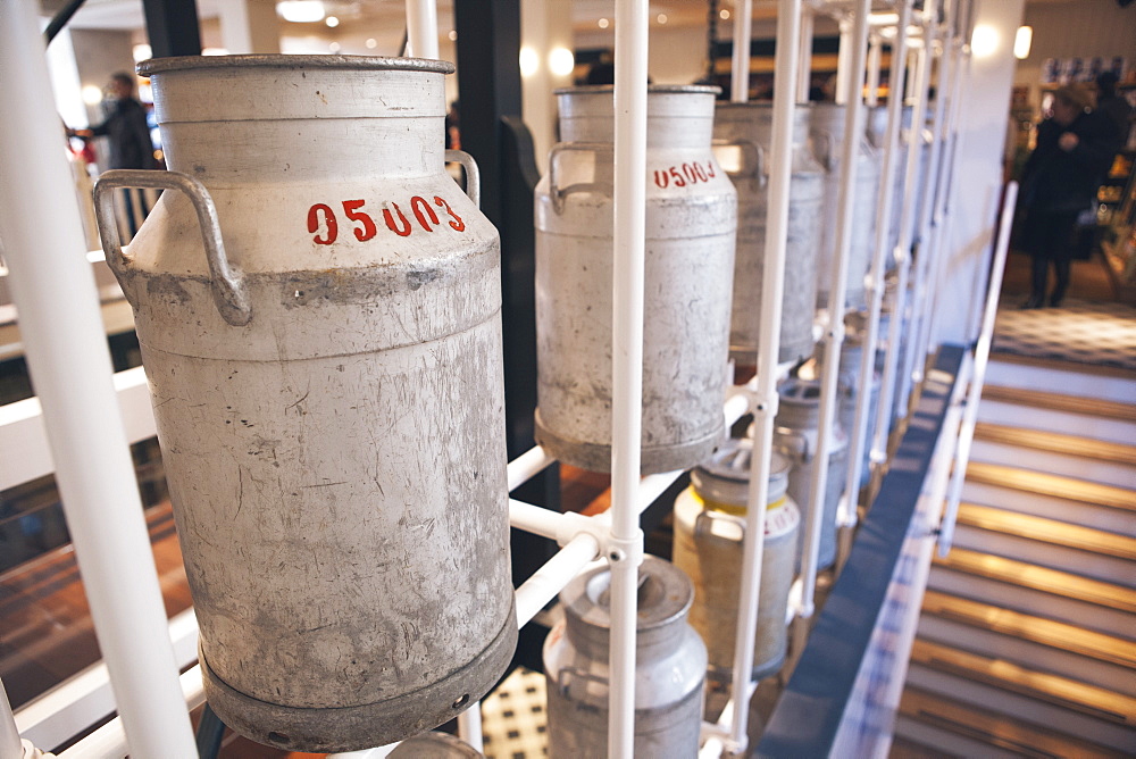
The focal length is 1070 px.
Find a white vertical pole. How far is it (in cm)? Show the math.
Position in the image: (902, 249)
Endpoints: (878, 474), (929, 0)
Span in the image = √((929 - 878)² + (474 - 0)²) = 477 px
True span ≈ 143.4 cm
Distance from the camera = focal length × true span / span in the image = 1070 × 143.4 / 477 = 321.7 cm
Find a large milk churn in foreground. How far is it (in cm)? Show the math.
Position in the image: (668, 283)
Endpoints: (644, 470), (651, 89)
Span in the image = √((651 - 644)² + (470 - 89)²) = 381 px
True span ≈ 52.8 cm
Distance from the camera = focal length × true span / span in the image = 1070 × 52.8 / 381 = 148.3 cm
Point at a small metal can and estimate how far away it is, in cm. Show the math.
Position in the image: (724, 555)
Endpoints: (728, 441), (753, 677)
Span in the image = √((753 - 728)² + (677 - 441)²) = 237 px
True span ≈ 48.7 cm
Distance from the camera = focal length × true span / span in the image = 1070 × 48.7 / 237 = 219.9 cm
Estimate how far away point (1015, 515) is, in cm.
470.9
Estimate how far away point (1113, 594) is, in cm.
428.8
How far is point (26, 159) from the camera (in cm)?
84.8
